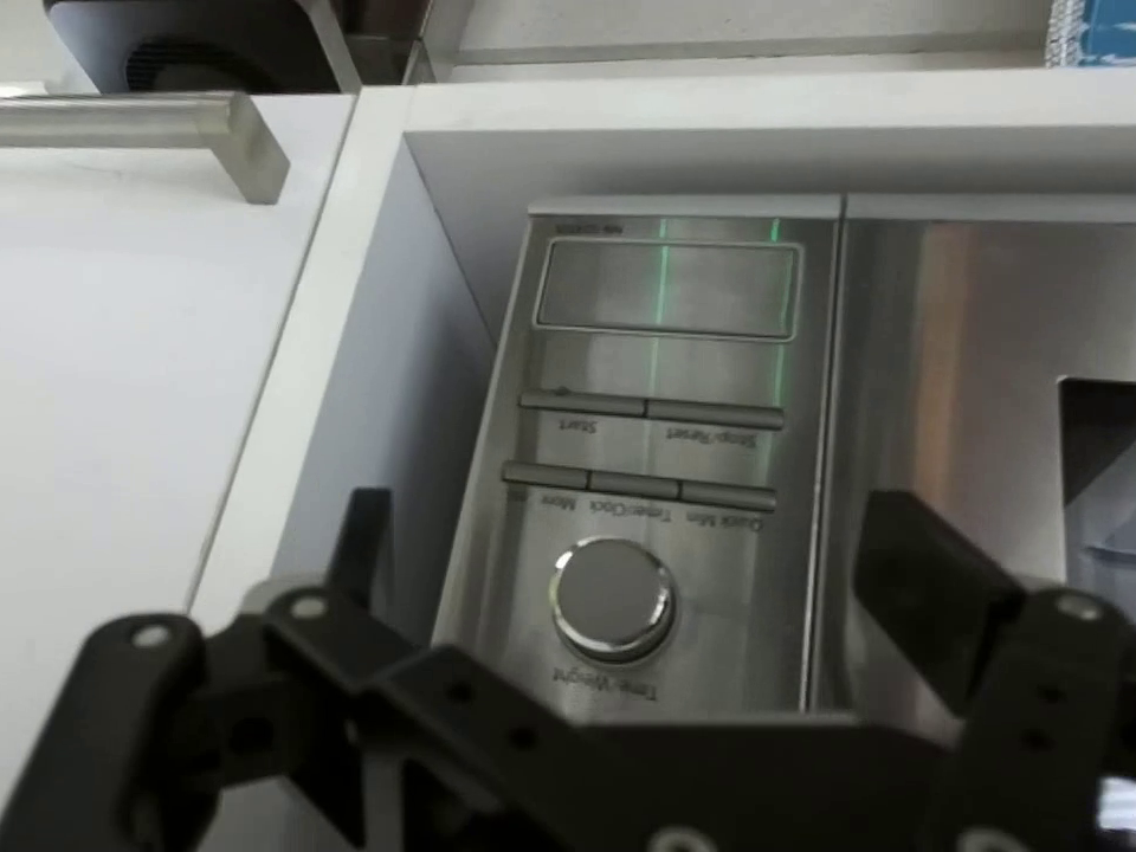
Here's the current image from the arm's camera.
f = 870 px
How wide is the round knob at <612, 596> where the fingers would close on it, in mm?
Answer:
~29 millimetres
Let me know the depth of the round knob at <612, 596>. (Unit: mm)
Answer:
~200 millimetres
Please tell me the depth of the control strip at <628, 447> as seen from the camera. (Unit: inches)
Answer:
~9.0 inches
